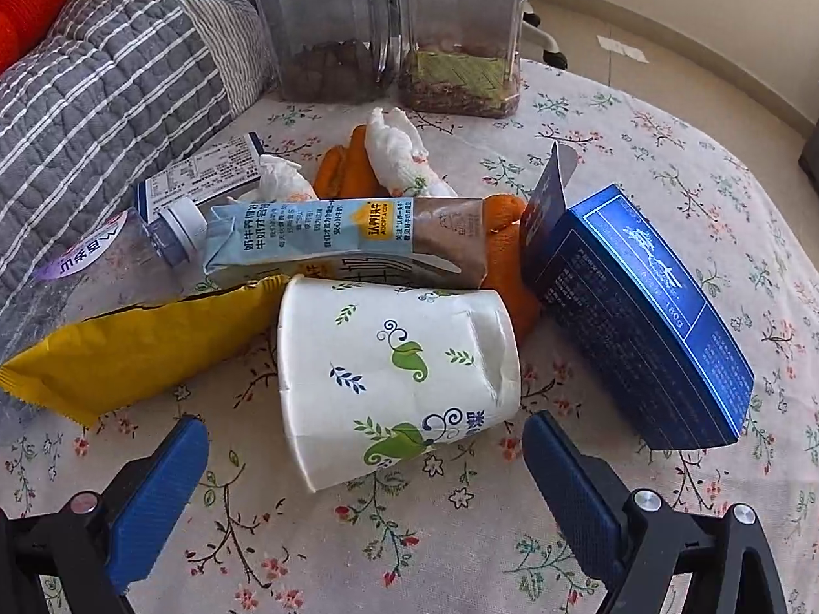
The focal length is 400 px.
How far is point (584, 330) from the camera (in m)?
0.15
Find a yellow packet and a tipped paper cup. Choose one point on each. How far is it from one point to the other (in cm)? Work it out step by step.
Yellow packet: pixel (141, 351), depth ≈ 13.5 cm
Tipped paper cup: pixel (397, 373), depth ≈ 12.7 cm
Gap across the image ≈ 9.6 cm
Depth gap = 13.5 − 12.7 = 0.8 cm
Total distance = √(gap across the image² + depth gap²) = √(9.6² + 0.8²) = 9.6 cm
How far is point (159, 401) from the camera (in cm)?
17.7
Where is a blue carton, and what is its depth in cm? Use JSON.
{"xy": [636, 312], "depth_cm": 11.8}
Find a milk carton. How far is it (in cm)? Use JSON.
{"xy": [335, 244], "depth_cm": 14.9}
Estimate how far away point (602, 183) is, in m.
0.22
